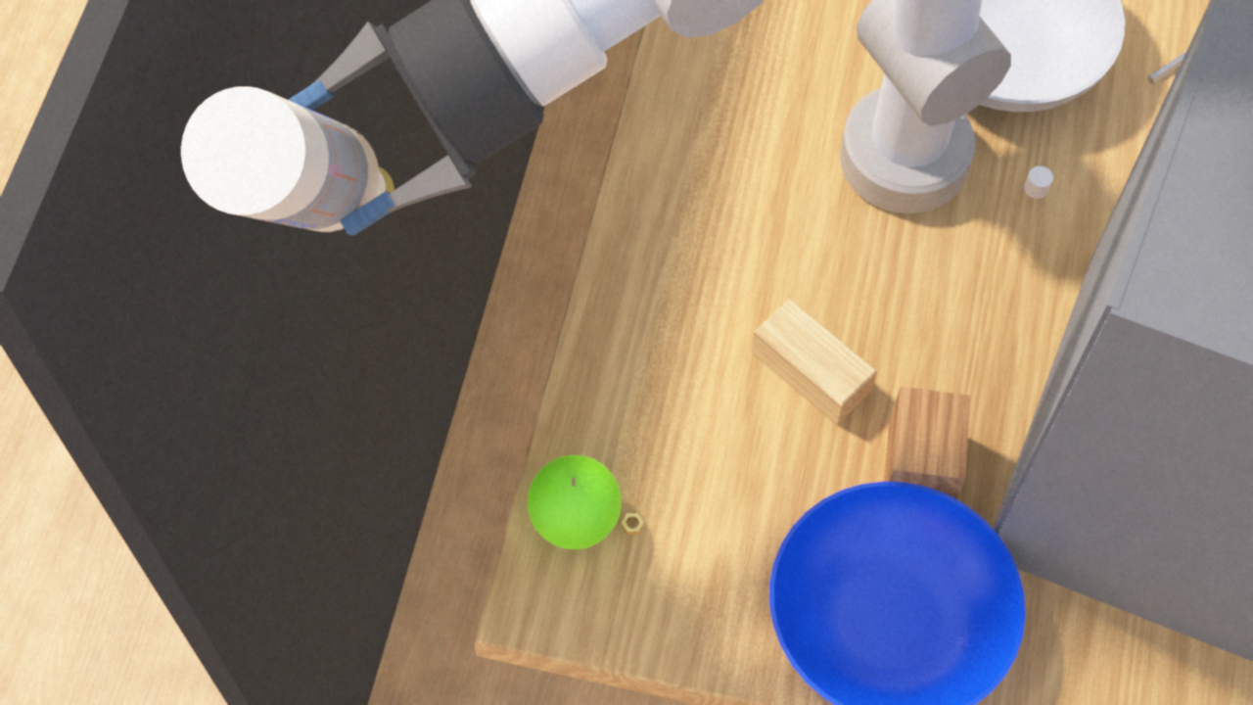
> Measure the nut at (634, 518) to the cap at (1039, 182), straight line. A rough figure will do. Tell me briefly.
Somewhere around 0.4m.
> Measure the block at (813, 360) to the surface at (955, 421), straight line. A rough figure will do. Tell me briefly.
Somewhere around 0.1m.
> Measure the bowl at (897, 598) to the surface at (380, 139), straight line. A rough figure will do. Tell me briefly.
Somewhere around 0.6m.
> Measure the surface at (530, 190) to the surface at (661, 702), straight line. A rough figure will do. Tell me briefly.
Somewhere around 0.6m.
> Measure the surface at (842, 495) to the surface at (241, 413), straight line. A rough figure will do. Tell me briefly.
Somewhere around 0.4m.
> What distance is the cap at (1039, 182) from the camera at? A rough figure will do. Tell me briefly.
The cap at (1039, 182) sits about 1.3m away.
